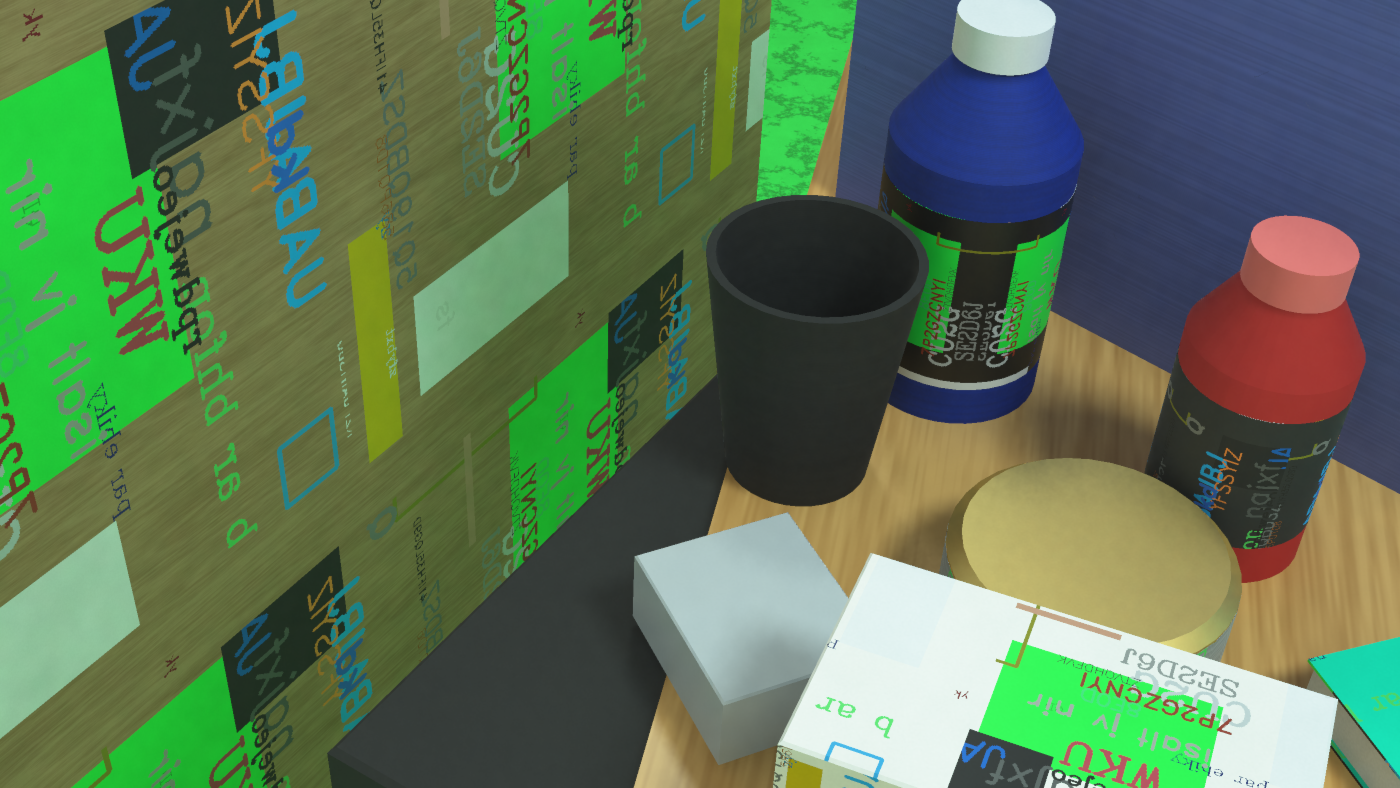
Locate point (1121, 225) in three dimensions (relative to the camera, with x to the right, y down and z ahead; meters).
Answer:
(0.147, -0.059, 0.615)

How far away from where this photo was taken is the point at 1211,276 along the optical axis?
0.598 metres

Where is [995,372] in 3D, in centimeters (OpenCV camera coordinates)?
(9.9, -0.7, 59.0)

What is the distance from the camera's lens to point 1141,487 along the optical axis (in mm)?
528

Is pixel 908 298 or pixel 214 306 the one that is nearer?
pixel 908 298

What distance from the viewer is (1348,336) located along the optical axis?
0.505 meters

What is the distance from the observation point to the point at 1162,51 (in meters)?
0.572

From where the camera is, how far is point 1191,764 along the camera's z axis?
1.296 feet

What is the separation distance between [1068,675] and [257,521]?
0.655m

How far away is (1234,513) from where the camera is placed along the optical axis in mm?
531

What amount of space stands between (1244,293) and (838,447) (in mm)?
129

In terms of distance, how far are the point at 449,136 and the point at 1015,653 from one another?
653 millimetres

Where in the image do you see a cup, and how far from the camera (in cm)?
(809, 366), 52.0 cm

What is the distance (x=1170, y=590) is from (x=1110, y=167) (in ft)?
0.571

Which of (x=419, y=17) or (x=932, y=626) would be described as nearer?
(x=932, y=626)

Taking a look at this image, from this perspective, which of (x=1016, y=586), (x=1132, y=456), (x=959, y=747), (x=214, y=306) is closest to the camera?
(x=959, y=747)

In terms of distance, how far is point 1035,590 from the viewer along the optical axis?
1.617ft

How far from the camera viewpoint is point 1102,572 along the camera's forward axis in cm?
50.0
